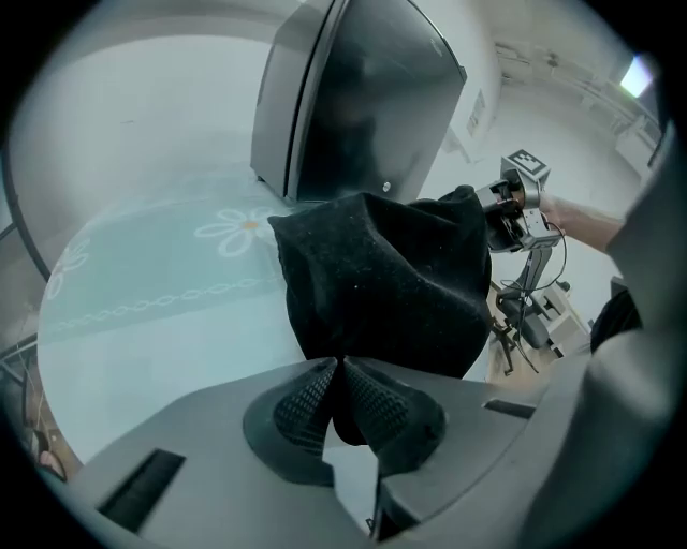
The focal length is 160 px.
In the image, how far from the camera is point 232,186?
1.086ft

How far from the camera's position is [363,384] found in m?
0.08

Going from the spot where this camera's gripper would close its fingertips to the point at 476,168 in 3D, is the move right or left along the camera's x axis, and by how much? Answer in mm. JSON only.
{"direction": "right", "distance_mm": 2086}

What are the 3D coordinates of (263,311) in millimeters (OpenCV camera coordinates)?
(-70, 33, 133)

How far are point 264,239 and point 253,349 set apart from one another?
0.15 meters

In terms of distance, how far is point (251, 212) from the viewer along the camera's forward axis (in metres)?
0.25

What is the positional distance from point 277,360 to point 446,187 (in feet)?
8.93

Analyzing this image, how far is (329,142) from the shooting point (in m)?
0.21

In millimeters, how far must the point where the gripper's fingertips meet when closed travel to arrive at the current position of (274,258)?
138

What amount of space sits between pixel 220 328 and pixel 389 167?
1.282ft

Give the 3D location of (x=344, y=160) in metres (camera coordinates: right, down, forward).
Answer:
(0.002, -0.196, 0.243)

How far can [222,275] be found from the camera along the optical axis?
0.480ft

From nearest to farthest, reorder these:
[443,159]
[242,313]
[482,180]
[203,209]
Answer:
[242,313] → [203,209] → [443,159] → [482,180]

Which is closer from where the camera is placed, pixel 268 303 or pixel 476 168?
pixel 268 303

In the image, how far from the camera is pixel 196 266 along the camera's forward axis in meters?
0.14

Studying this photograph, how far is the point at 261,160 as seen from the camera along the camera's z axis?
33.7 cm

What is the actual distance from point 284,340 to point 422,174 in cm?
51.5

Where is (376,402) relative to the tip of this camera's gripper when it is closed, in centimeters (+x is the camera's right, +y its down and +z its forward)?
(0.9, 1.2, -4.1)

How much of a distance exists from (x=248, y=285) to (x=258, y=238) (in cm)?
8.7

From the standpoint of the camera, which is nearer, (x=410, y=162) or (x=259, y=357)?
(x=259, y=357)

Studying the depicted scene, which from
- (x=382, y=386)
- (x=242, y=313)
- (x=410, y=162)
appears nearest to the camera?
(x=382, y=386)

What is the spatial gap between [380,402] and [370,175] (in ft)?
1.15

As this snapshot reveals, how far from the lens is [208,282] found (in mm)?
134

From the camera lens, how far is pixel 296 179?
23.1cm

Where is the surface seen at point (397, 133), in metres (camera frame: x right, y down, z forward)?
(0.109, -0.280, 0.250)

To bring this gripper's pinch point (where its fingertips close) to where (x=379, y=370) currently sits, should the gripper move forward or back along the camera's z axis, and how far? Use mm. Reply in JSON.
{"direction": "back", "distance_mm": 30}

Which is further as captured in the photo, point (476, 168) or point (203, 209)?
point (476, 168)
